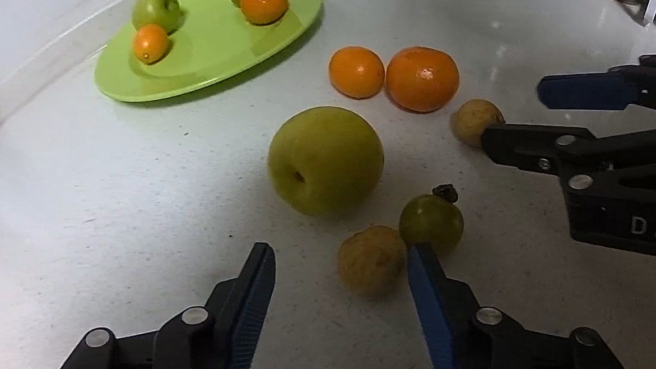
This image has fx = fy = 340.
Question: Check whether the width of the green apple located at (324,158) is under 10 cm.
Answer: Yes

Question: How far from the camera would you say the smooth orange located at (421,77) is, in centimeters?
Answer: 18.2

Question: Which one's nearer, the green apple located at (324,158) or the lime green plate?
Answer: green apple

